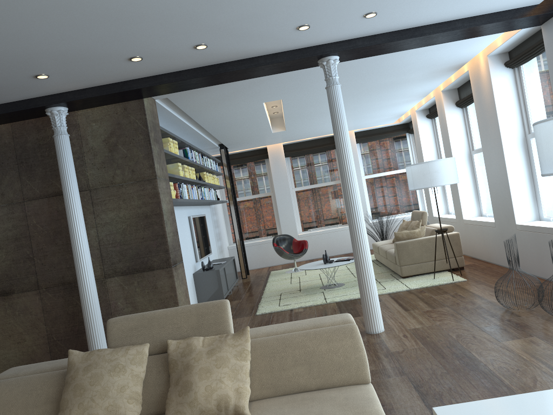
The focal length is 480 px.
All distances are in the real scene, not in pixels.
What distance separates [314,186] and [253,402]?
32.2 ft

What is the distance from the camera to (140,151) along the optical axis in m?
5.34

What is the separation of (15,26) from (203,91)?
268 centimetres

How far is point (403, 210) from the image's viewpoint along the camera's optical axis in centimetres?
1227

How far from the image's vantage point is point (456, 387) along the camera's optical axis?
3366 mm

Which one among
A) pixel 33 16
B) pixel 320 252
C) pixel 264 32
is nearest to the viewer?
pixel 33 16

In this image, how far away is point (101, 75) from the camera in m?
4.63

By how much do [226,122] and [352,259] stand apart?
3.09 meters

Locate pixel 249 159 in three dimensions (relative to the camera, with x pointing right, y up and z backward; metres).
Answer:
(-0.70, 1.23, -12.28)

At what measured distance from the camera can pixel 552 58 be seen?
5.02 meters

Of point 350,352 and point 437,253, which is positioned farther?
point 437,253

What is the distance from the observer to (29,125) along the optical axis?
5383mm

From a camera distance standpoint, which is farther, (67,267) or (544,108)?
(544,108)

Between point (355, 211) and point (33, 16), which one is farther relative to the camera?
point (355, 211)

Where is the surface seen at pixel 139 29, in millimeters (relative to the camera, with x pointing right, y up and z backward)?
(-1064, 1377, -3706)

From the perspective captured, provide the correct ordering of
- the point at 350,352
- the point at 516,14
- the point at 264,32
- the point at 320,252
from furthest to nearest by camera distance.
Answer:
1. the point at 320,252
2. the point at 516,14
3. the point at 264,32
4. the point at 350,352

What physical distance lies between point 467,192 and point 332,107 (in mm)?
4629

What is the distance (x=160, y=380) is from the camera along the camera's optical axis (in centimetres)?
283

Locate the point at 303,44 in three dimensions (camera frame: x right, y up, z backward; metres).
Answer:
(0.27, 1.61, -4.73)

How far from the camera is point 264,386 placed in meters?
2.76

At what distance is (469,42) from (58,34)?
14.8 ft

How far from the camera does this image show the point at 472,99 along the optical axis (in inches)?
309

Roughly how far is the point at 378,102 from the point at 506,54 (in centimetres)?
249
